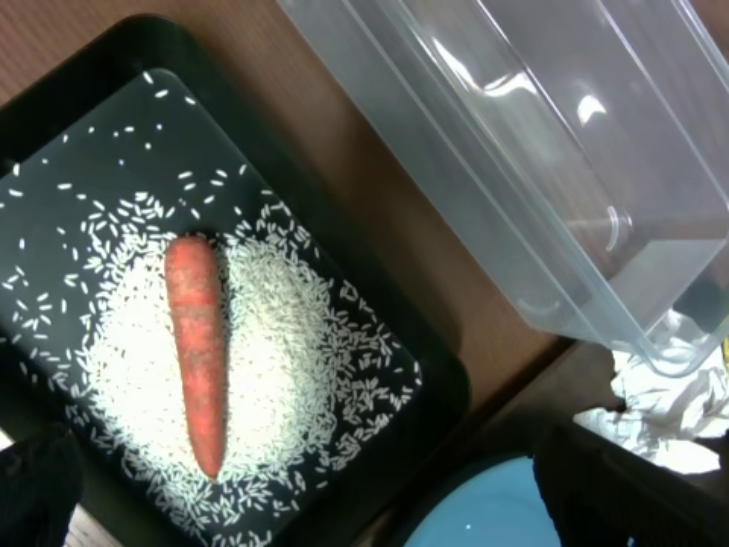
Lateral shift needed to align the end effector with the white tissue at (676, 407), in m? 0.256m to the right
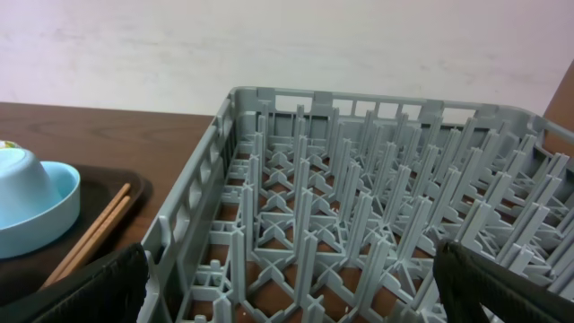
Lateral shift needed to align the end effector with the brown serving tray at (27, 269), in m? 0.242m to the left
